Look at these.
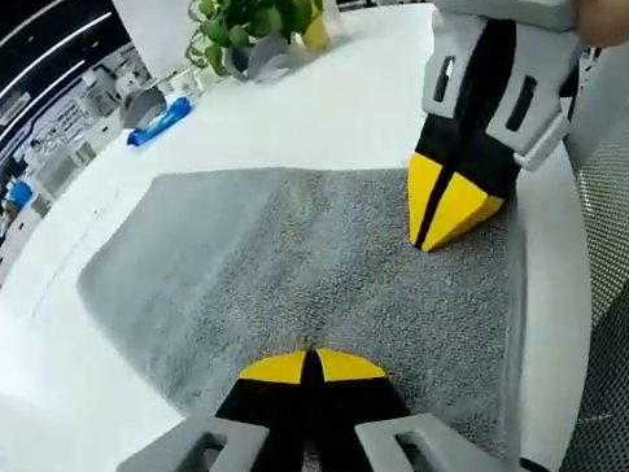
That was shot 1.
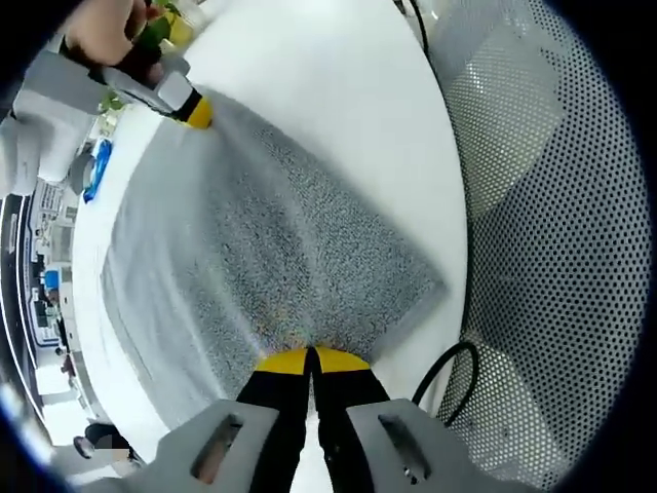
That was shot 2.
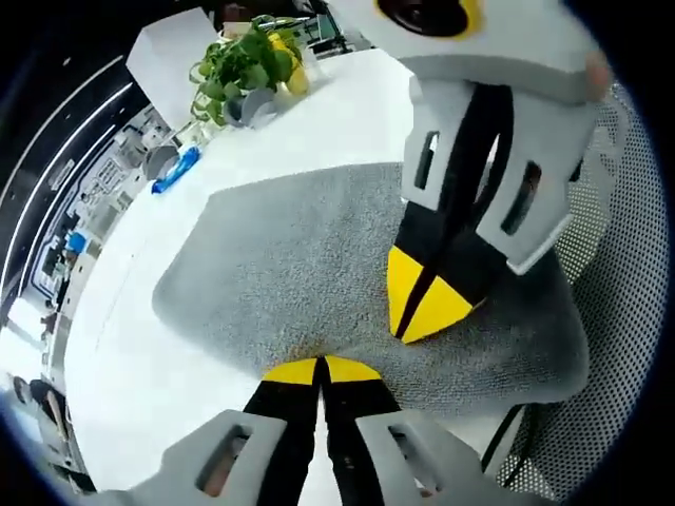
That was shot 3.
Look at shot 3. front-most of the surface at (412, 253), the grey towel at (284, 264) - the surface at (412, 253)
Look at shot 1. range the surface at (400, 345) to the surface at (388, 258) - 1.9 inches
